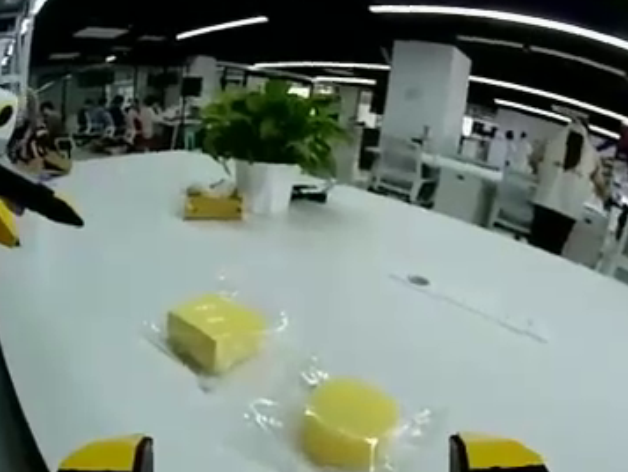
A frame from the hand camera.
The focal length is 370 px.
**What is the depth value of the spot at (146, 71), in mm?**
5377mm

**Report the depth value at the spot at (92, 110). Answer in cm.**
503.3cm

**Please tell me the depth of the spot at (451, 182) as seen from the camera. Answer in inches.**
122.8in

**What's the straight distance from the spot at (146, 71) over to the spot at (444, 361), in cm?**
648.1cm

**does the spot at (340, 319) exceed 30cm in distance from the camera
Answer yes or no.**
yes

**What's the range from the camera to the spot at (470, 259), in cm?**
78.2cm

